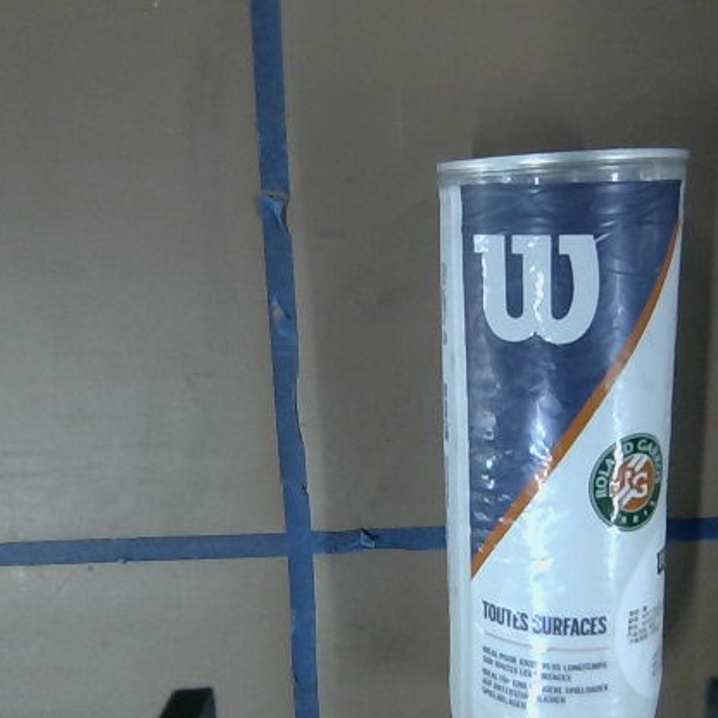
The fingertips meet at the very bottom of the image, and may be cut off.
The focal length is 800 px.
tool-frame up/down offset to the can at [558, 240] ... Up by 0.098 m.
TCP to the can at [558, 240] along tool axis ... 0.070 m.
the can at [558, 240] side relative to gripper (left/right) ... Right.
